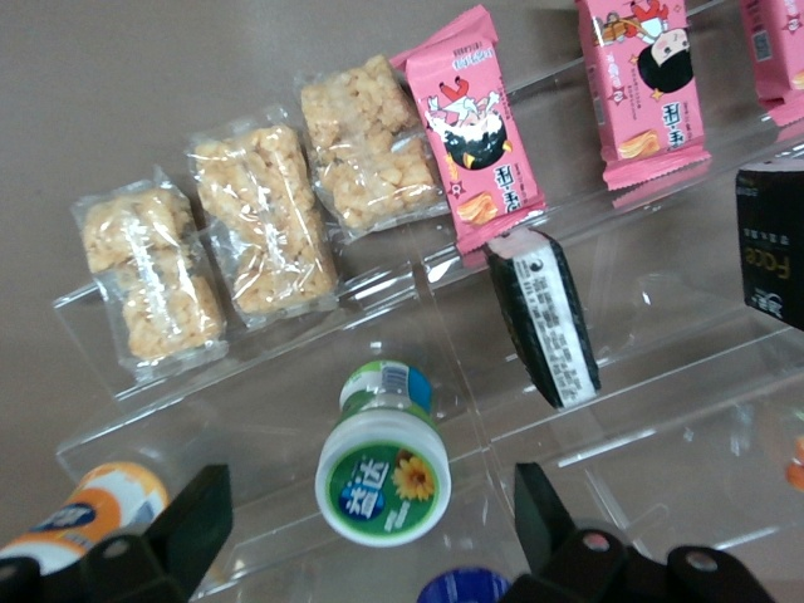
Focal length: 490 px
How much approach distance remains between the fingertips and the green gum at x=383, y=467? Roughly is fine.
It's 3 centimetres.
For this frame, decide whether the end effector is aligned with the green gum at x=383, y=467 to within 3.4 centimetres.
yes
